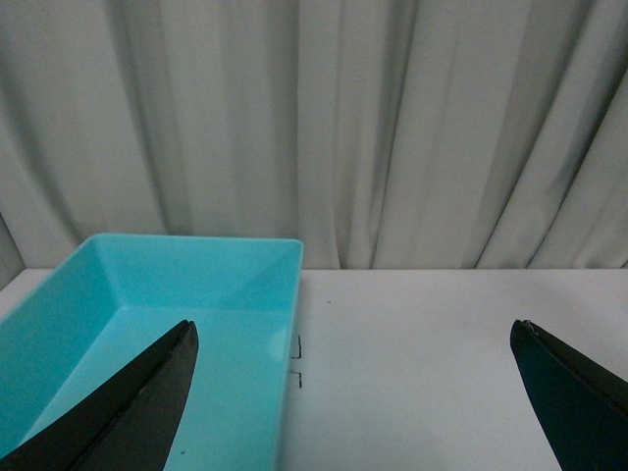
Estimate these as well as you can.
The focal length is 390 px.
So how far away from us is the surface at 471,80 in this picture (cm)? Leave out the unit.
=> 40.8
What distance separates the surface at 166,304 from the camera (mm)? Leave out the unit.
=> 486
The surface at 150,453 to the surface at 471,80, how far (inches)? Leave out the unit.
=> 17.3
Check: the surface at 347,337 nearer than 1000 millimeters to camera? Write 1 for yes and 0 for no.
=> 1
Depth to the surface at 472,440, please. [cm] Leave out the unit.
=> 35.0
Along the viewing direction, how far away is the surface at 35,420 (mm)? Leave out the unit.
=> 356
